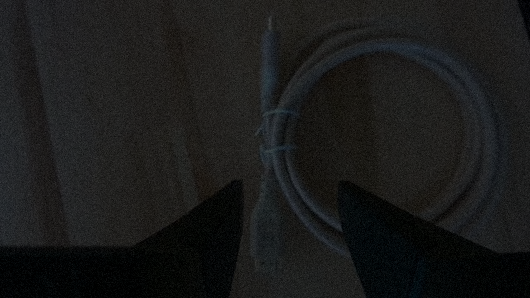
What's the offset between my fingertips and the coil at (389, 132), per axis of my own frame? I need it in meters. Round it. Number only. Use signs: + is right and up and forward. 0.07, 0.01, 0.07
